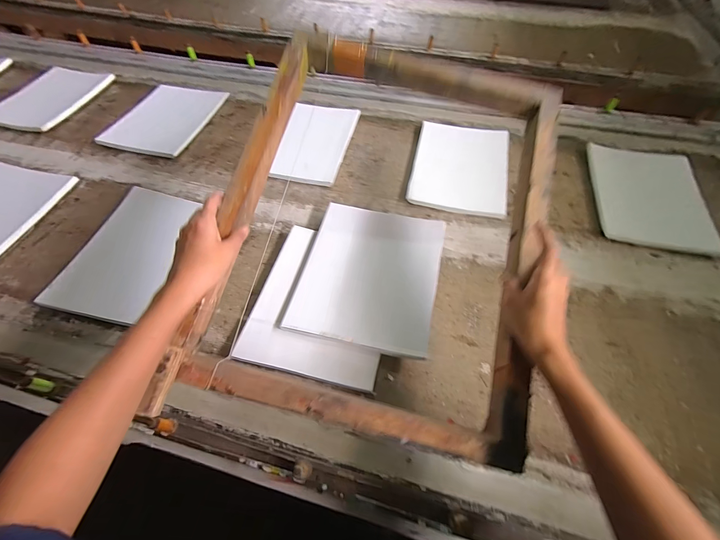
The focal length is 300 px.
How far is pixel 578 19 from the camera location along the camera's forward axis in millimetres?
1222

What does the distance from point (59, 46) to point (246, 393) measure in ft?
4.520

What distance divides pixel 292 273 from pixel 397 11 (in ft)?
4.516

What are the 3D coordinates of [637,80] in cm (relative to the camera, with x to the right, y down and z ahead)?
(87.5, -59.7, 95.5)

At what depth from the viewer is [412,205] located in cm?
63.6

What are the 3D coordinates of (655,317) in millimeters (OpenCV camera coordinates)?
(478, 77, 490)

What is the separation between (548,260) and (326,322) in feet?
1.049

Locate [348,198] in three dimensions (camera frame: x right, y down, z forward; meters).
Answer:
(-0.026, -0.155, 0.656)

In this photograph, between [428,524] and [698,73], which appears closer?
[428,524]

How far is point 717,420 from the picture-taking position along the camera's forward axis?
418 mm

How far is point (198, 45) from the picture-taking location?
1.239 m

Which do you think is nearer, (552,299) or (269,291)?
(552,299)

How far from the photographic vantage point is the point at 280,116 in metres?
0.418

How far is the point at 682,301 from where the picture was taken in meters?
0.508

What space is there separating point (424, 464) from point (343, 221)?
0.403m

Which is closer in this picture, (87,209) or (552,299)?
(552,299)

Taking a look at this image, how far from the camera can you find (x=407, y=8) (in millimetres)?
1309

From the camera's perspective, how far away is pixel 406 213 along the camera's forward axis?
0.624 m

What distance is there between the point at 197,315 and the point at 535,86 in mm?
546

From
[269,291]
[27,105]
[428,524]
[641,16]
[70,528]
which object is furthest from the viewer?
[641,16]

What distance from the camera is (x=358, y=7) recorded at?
1.306m

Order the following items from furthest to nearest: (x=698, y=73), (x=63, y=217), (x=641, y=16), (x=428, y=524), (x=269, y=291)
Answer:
(x=641, y=16) > (x=698, y=73) > (x=63, y=217) > (x=269, y=291) > (x=428, y=524)
